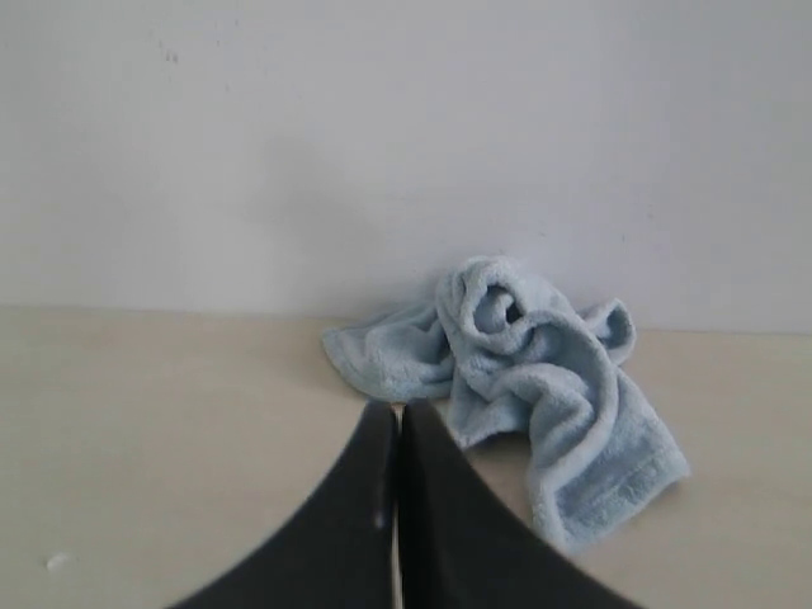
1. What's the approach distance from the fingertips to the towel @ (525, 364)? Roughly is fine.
0.36 m
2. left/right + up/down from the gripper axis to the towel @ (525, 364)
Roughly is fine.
right 0.11 m; down 0.18 m
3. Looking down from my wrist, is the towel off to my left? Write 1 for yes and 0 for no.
0
